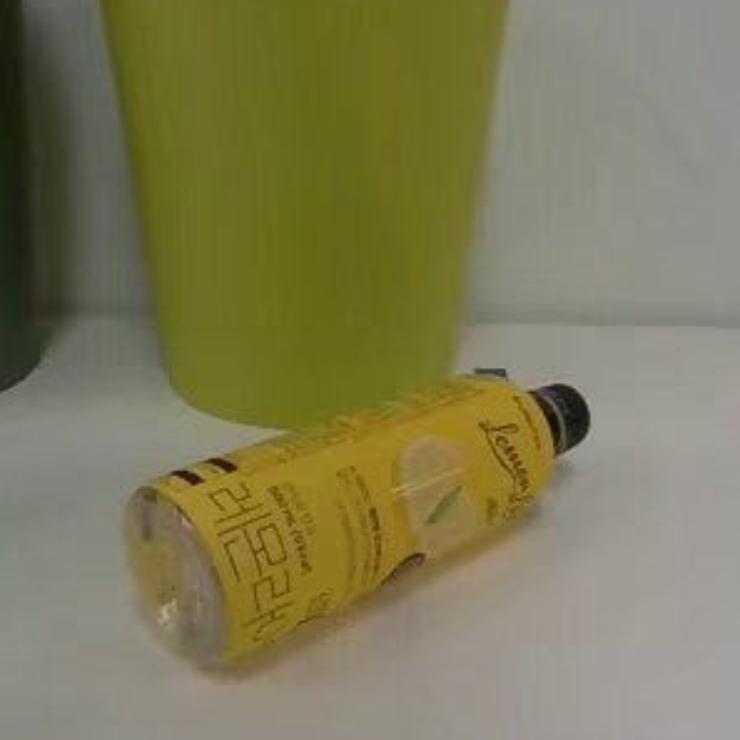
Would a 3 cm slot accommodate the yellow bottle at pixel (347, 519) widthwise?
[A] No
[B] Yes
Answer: [A]
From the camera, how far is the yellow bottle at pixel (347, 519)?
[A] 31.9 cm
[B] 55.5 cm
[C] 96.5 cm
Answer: [A]
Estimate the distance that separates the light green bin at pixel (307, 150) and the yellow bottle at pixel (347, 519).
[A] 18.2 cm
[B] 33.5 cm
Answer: [A]
